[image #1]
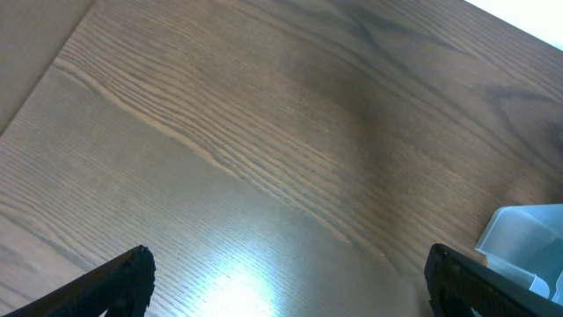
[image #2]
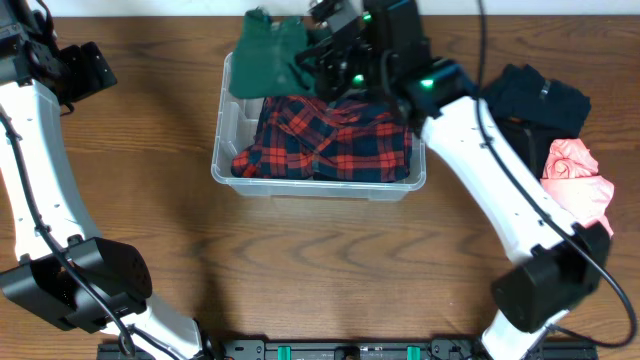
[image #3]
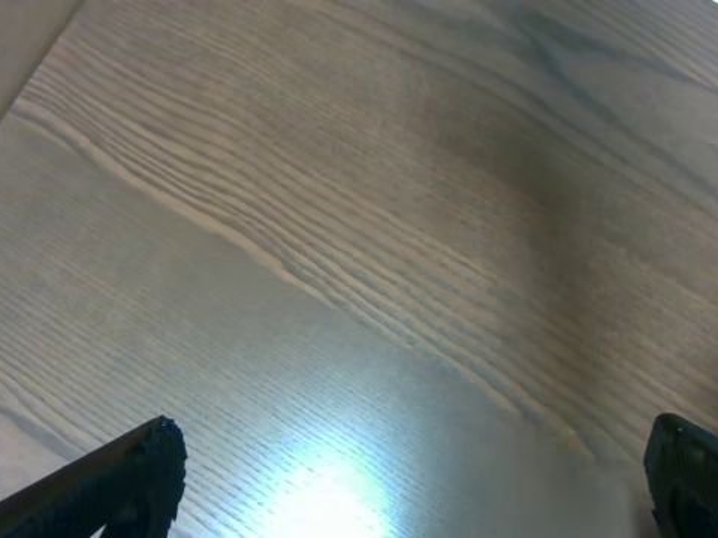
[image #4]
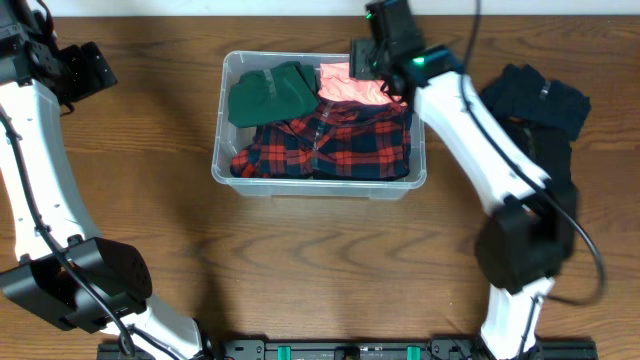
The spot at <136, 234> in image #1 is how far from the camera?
Approx. 35.2 cm.
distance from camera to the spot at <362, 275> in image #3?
Approx. 35.9 cm.
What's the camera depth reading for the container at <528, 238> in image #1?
Approx. 33.4 cm.
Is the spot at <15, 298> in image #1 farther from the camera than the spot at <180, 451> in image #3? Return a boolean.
True
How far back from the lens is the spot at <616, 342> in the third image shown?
Approx. 33.4 cm.
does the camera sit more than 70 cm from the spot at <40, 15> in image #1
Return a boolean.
False
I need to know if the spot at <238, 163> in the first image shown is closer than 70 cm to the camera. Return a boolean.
True
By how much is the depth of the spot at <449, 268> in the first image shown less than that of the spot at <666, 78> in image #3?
26.7 cm.
